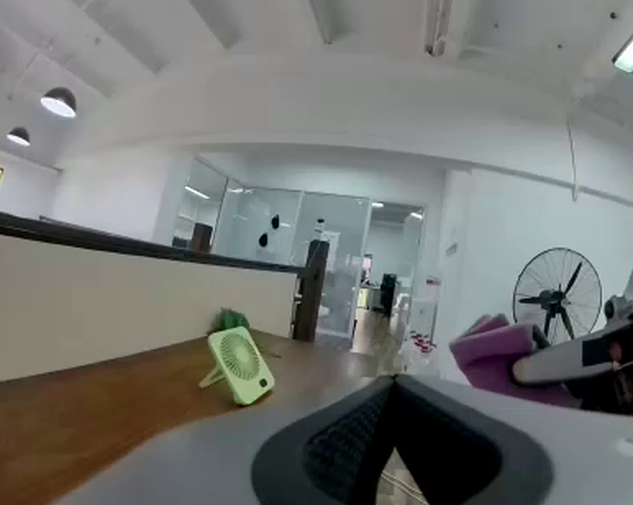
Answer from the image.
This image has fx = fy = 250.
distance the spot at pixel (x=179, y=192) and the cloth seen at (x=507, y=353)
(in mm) Roughly 4269 mm
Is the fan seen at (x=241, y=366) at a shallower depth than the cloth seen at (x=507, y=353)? No
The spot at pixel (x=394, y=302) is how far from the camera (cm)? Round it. Roughly 405 cm
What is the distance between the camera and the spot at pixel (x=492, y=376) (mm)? Roughly 147 mm
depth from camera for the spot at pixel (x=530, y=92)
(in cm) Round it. Roughly 164 cm
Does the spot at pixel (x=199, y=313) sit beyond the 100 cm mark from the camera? No
